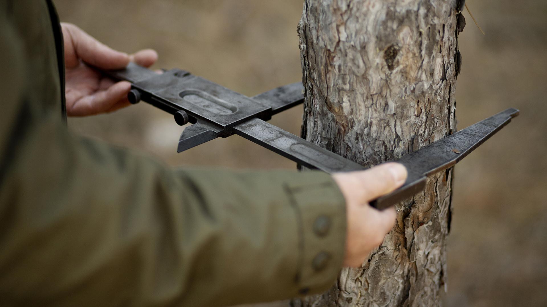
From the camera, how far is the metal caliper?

About 20.2 inches.

